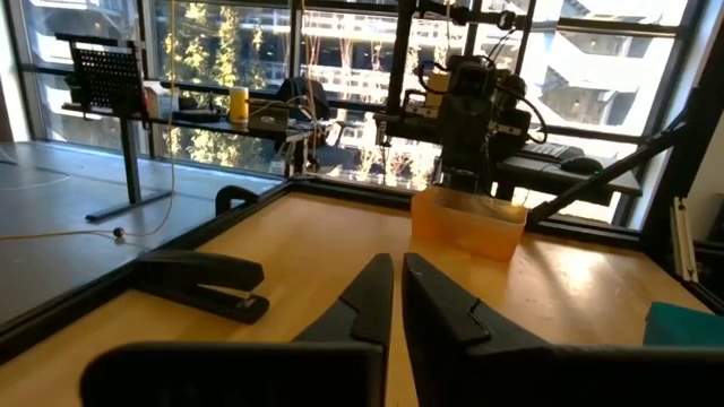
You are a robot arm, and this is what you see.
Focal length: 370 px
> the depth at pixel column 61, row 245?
218.9 centimetres.
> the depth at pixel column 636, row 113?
292.3 centimetres.
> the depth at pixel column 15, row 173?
325.8 centimetres.
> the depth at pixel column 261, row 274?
38.3 centimetres.
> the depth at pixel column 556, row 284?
53.0 centimetres.
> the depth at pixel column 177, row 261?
38.7 centimetres.
